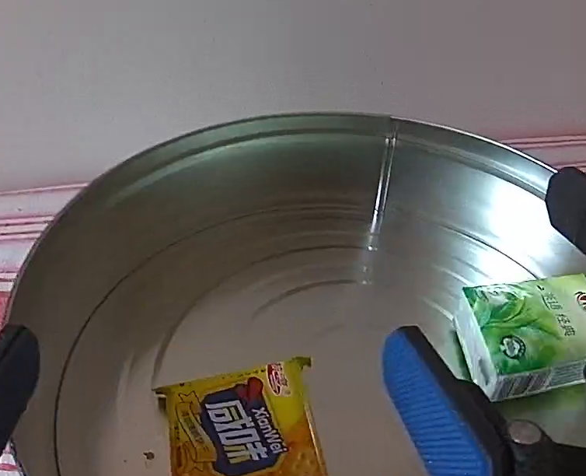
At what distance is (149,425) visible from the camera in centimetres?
17.9

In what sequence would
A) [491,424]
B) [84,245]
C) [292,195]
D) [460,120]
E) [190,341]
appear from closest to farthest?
[491,424] < [84,245] < [190,341] < [292,195] < [460,120]

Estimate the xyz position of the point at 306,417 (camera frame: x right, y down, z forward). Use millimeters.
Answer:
(8, 74, 190)

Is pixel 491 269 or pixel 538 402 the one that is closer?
pixel 538 402

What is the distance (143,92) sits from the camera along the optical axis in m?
0.262

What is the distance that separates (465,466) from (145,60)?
0.252m

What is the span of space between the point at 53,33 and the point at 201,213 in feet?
0.437

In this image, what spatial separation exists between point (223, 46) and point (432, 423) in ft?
0.763

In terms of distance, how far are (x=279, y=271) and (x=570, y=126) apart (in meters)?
0.318

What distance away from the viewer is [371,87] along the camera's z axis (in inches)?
11.87

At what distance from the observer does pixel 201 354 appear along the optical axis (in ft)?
0.689

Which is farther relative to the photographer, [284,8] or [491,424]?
[284,8]

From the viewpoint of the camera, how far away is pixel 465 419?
8.2cm

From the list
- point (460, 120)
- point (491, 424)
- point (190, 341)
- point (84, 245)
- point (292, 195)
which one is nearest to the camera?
point (491, 424)

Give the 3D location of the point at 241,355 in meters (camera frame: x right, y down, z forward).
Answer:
(-0.022, 0.053, 0.213)

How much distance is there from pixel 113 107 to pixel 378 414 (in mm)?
220

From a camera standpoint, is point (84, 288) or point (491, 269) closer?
point (84, 288)

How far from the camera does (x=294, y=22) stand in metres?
0.260

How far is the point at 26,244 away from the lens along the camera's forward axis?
26.9 centimetres

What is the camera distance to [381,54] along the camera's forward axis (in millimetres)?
288

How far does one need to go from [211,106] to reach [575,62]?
30.6 cm

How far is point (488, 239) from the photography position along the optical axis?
0.241m

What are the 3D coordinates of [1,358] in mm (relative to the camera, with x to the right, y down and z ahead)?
(-57, 26, 82)
